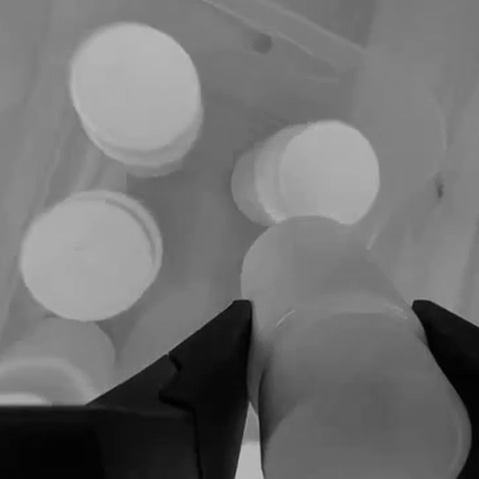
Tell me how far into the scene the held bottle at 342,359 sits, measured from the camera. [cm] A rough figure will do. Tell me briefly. In camera coordinates, the held bottle at 342,359 has a depth of 7 cm.
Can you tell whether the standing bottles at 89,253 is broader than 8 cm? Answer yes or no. no
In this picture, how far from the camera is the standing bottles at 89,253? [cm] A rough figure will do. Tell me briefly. From the lens, the standing bottles at 89,253 is about 12 cm away.
